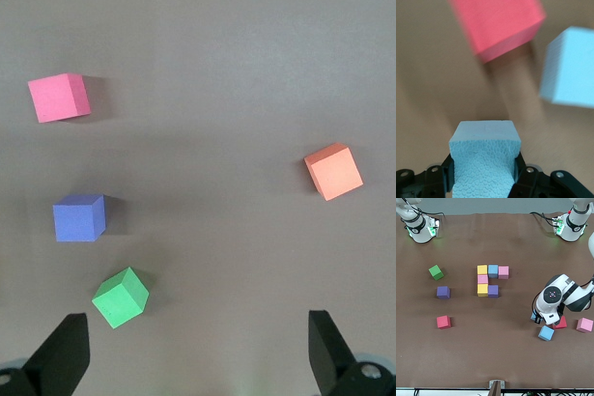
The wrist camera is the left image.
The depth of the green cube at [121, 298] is twenty-three inches.
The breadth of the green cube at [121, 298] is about three inches.
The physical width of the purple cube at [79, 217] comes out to three inches.
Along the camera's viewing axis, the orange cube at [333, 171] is twenty-two inches out.
